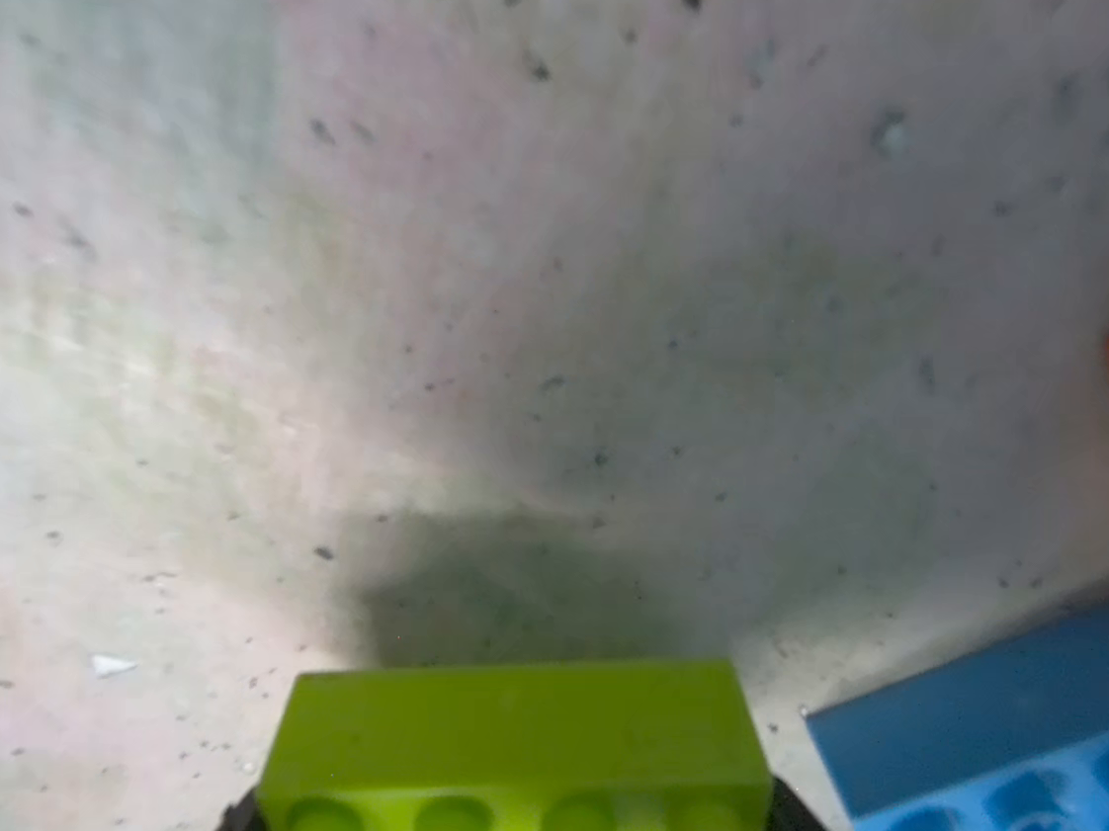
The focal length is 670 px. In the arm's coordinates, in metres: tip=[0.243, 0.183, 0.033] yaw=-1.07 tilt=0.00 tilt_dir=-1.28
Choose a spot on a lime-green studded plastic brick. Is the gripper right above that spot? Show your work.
Lime-green studded plastic brick: at (517, 728)
Where the gripper would land: (503, 805)
Offset right in the picture ~ 0.002 m
Offset up in the picture ~ 0.018 m
Picture right, in the arm's axes = (cos(yaw), sin(yaw)) = (cos(-1.07), sin(-1.07)) = (0.480, -0.877)
Picture up, in the arm's axes = (-sin(yaw), cos(yaw)) = (0.877, 0.480)
Move = offset right * picture right + offset up * picture up = 0.002 * (0.480, -0.877) + 0.018 * (0.877, 0.480) = (0.017, 0.007) m
Target = tip + move = (0.243, 0.183) + (0.017, 0.007) = (0.260, 0.190) m
Length of the move = sqrt(0.017**2 + 0.007**2) = 0.018 m
Lined up (within 0.02 m)? 0.018 < 0.02, so yes
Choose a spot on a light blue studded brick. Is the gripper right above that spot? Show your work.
Light blue studded brick: at (1083, 737)
Where the gripper would land: (503, 805)
Offset right in the picture ~ 0.087 m
Offset up in the picture ~ 0.005 m
Picture right, in the arm's axes = (cos(yaw), sin(yaw)) = (cos(-1.07), sin(-1.07)) = (0.480, -0.877)
Picture up, in the arm's axes = (-sin(yaw), cos(yaw)) = (0.877, 0.480)
Move = offset right * picture right + offset up * picture up = 0.087 * (0.480, -0.877) + 0.005 * (0.877, 0.480) = (0.046, -0.074) m
Target = tip + move = (0.243, 0.183) + (0.046, -0.074) = (0.289, 0.109) m
Length of the move = sqrt(0.046**2 + (-0.074)**2) = 0.087 m
Lined up (within 0.02 m)? 0.087 >= 0.02, so no
